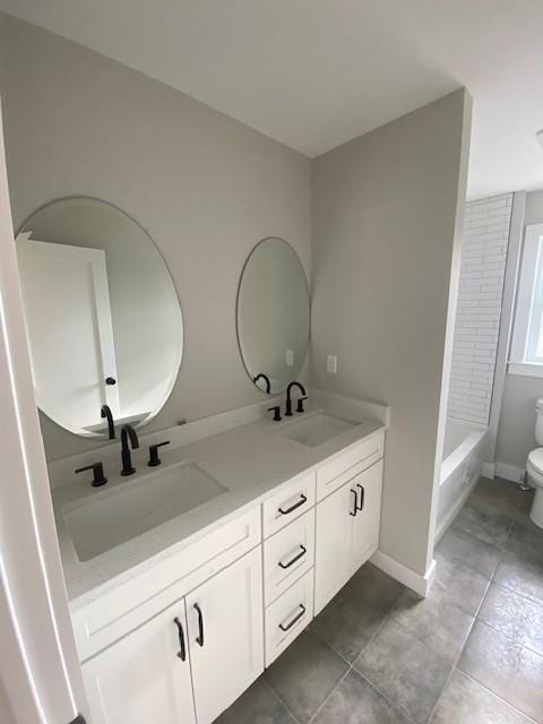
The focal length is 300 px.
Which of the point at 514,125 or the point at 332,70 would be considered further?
the point at 514,125

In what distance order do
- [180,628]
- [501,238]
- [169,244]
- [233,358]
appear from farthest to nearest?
[501,238] > [233,358] > [169,244] > [180,628]

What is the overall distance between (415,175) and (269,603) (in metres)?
1.95

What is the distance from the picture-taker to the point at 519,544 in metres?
1.93

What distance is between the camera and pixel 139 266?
1246 mm

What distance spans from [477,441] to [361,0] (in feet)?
8.85

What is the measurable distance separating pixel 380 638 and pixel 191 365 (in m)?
1.56

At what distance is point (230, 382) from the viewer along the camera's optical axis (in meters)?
1.61

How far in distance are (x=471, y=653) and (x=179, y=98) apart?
2723 mm

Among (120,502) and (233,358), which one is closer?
(120,502)

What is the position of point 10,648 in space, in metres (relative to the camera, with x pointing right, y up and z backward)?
(-0.29, -0.32, -0.34)

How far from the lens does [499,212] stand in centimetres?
242

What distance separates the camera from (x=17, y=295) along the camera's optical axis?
1.07ft

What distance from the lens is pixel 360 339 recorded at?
68.0 inches

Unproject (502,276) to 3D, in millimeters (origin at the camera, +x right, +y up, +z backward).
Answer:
(1886, 696, -2441)

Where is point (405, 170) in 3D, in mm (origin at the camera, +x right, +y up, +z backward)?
(645, 922, -1440)

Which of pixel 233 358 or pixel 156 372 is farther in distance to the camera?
pixel 233 358

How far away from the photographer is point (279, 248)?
5.74 ft

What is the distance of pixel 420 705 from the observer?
1.15 metres

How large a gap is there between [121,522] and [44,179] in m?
1.24

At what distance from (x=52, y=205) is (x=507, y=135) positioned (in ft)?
7.03

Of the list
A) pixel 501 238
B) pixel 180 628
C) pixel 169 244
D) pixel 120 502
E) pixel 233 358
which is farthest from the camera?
pixel 501 238

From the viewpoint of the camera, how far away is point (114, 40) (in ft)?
3.34
